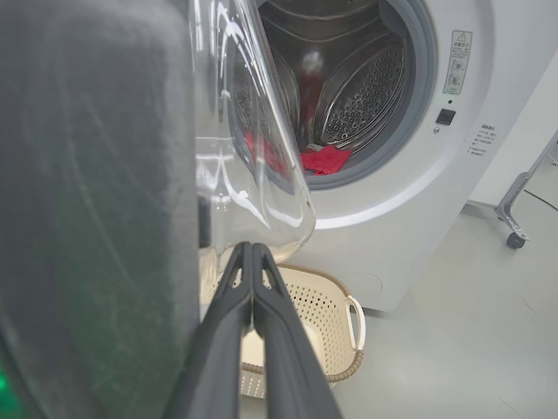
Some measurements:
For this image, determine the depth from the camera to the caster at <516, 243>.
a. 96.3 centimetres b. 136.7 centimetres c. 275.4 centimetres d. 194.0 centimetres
a
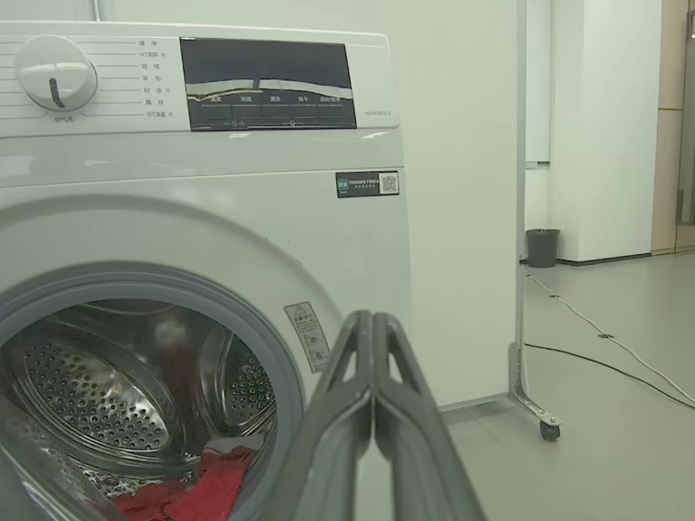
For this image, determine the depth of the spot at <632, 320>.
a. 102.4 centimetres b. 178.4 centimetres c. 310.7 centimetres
b
